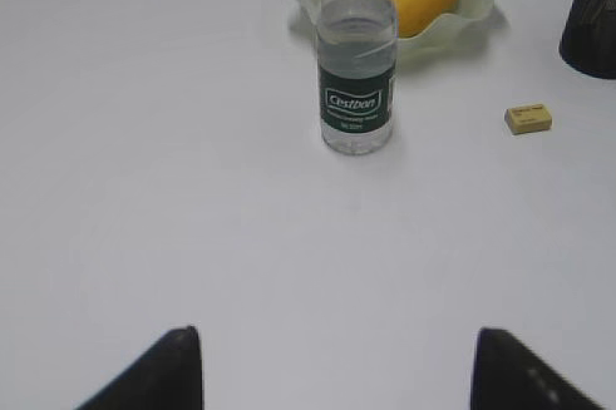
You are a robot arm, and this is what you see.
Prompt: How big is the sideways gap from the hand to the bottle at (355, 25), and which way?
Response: 0.7 inches right

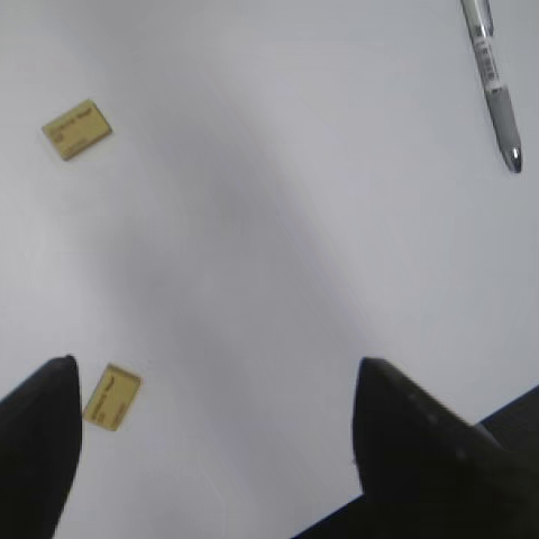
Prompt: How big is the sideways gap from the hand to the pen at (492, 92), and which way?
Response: 6.5 inches right

